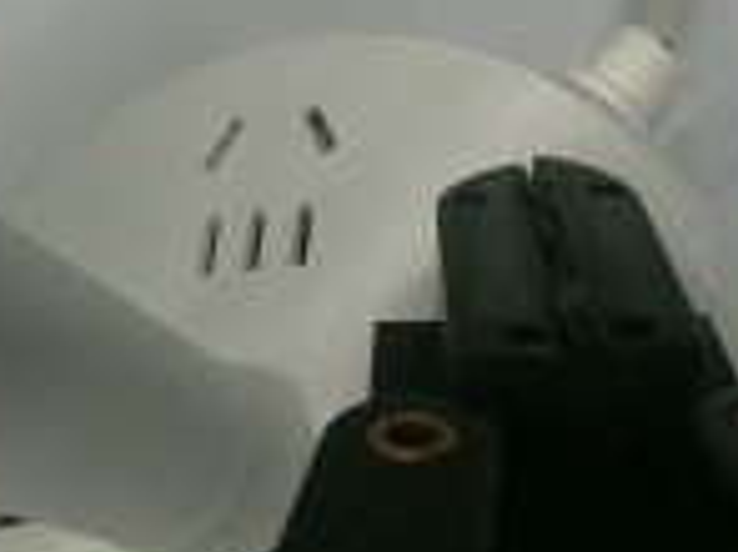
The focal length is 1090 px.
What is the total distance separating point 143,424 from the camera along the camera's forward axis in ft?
0.318

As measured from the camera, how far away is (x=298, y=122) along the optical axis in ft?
0.447

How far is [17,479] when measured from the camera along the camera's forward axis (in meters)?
0.091

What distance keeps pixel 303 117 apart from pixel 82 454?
0.189ft

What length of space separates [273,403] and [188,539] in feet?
0.049

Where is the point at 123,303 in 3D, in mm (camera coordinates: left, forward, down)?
(22, 98, 2)

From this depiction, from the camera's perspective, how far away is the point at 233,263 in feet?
0.433

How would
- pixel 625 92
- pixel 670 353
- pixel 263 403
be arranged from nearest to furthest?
pixel 670 353 → pixel 263 403 → pixel 625 92

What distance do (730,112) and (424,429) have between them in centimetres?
9.0

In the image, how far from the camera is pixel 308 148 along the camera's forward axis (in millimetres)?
134

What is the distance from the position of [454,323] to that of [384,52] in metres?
0.063

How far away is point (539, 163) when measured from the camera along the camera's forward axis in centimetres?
10.5

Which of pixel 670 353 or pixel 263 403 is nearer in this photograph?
pixel 670 353

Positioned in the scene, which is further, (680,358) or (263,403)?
(263,403)

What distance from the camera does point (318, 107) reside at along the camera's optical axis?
13.6 cm

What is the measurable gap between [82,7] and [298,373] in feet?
0.395

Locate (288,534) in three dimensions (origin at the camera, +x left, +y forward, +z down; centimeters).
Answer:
(0.5, 6.4, 1.5)

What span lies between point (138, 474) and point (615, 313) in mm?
46

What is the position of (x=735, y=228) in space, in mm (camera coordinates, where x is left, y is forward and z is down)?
(-47, 138, -6)

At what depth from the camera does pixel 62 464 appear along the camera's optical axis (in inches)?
3.64

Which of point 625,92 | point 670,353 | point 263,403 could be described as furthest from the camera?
point 625,92

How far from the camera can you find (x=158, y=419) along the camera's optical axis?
0.324 ft

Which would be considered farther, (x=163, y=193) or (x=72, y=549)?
(x=163, y=193)
